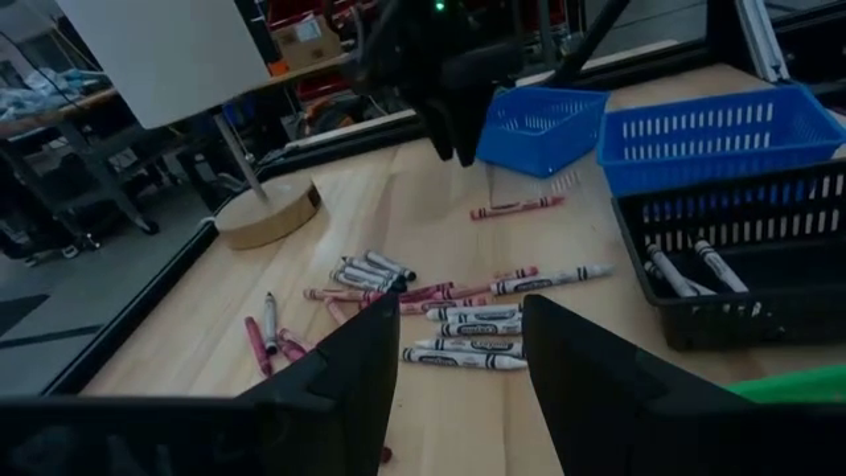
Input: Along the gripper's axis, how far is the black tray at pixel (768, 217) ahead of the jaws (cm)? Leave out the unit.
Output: 17.7
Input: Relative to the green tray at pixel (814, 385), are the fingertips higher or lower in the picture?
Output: higher
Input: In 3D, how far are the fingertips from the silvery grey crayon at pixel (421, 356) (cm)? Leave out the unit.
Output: 19.8
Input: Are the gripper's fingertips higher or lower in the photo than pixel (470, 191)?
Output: lower
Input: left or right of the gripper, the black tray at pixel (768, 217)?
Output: right
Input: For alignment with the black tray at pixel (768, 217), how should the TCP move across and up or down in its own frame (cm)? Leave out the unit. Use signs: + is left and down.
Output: [-21.9, 2.7]
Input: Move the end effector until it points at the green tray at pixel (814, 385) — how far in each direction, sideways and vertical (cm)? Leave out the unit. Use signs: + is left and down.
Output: [-13.7, 5.1]
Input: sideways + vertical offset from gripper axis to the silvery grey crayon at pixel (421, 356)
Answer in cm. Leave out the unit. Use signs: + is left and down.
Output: [1.4, 12.1]
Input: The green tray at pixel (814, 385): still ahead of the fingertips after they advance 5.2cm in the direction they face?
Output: no
